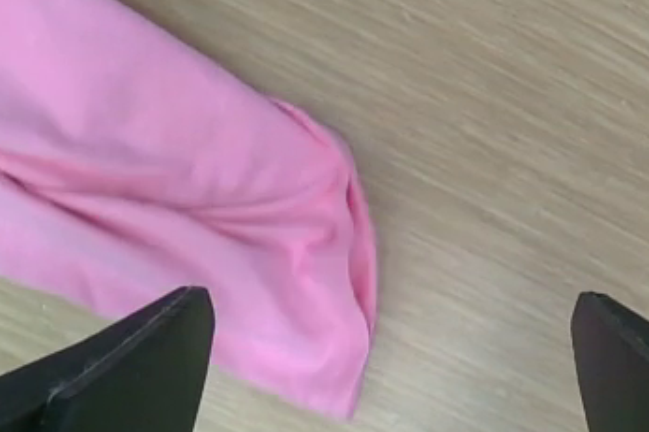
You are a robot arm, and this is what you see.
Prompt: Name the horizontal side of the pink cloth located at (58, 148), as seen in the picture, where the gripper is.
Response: right

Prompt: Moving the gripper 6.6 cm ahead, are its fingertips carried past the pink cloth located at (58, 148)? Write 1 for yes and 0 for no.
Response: 0

